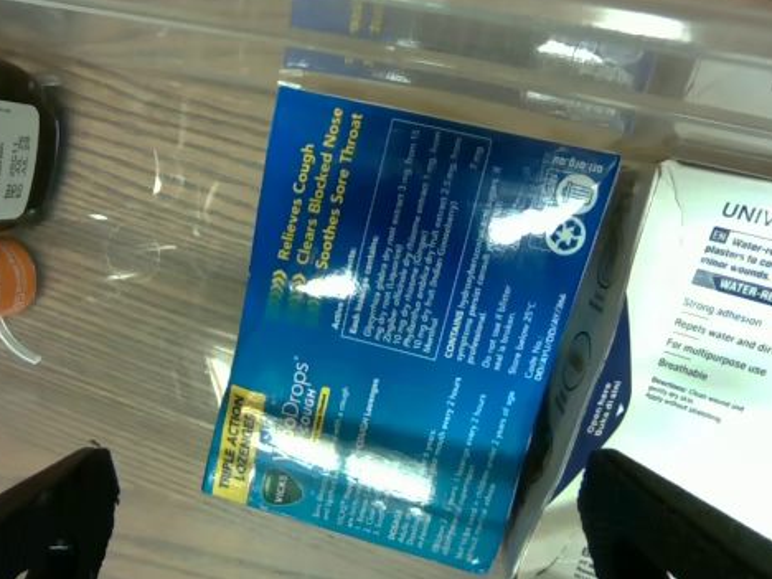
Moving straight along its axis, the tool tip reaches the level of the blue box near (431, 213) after 5.1 centimeters.
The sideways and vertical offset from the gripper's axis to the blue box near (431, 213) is 2.1 centimeters right and 3.3 centimeters up.
